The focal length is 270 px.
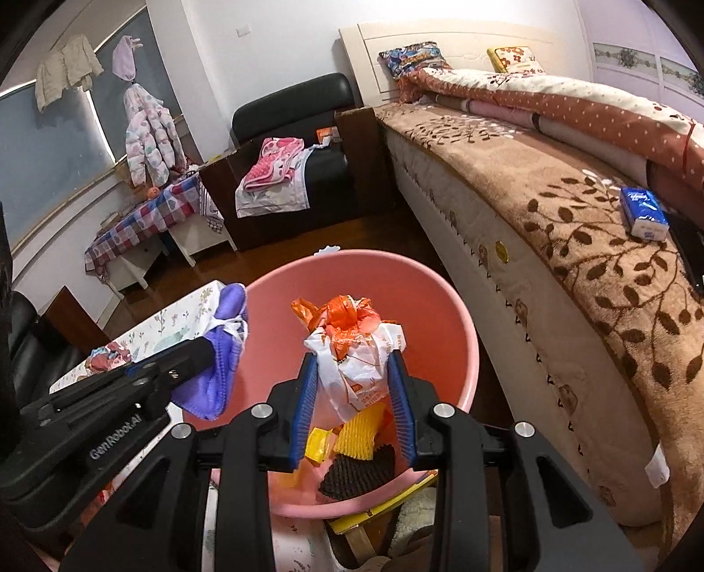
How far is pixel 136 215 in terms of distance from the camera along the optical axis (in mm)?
1242

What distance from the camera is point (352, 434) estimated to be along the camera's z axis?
0.299m

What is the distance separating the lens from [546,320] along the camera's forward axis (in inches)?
11.66

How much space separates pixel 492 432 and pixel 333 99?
1.789 m

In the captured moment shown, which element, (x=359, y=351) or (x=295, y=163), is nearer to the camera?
(x=359, y=351)

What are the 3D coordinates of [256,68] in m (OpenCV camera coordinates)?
(-0.656, -1.494, 1.343)

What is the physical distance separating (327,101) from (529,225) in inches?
62.19

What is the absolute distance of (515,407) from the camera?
436 mm

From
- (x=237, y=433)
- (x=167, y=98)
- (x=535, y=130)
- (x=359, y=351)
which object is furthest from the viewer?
(x=167, y=98)

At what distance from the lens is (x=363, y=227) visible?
1.296 m

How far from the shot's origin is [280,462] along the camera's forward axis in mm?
60

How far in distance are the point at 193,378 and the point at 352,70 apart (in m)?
1.915

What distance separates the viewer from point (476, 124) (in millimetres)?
602

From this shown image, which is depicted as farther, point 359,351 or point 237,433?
point 359,351

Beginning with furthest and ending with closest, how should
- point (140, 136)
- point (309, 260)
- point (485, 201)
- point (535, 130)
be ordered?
point (140, 136), point (535, 130), point (485, 201), point (309, 260)

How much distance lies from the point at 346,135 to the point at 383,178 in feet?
0.908

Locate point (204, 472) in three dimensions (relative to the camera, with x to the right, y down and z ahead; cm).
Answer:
(-4.4, 5.5, 5.8)

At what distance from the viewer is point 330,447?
30.7 centimetres

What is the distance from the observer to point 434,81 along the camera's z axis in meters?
0.918

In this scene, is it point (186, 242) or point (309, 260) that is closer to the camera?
point (309, 260)

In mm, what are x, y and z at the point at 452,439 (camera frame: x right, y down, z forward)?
(27, 42, 62)

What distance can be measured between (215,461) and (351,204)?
1330 millimetres

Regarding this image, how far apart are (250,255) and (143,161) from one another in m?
0.989
